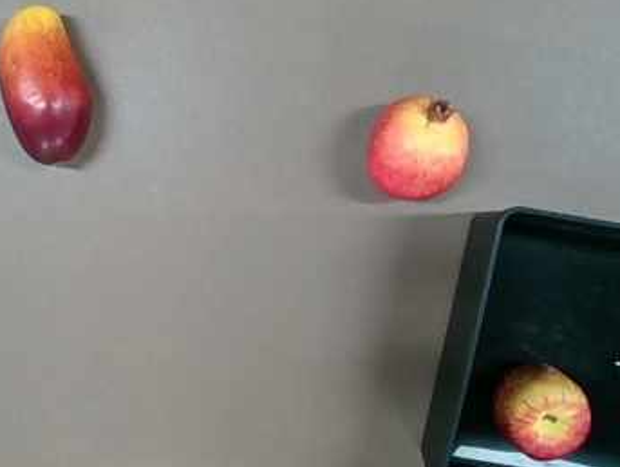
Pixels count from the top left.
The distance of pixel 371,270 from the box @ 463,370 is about 12 centimeters.
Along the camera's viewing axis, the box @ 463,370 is 53 centimeters out.
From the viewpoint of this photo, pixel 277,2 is 58 centimeters away.
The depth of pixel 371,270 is 61 centimeters.
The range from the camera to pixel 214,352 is 61 centimeters.
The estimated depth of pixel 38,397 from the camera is 60 centimeters.
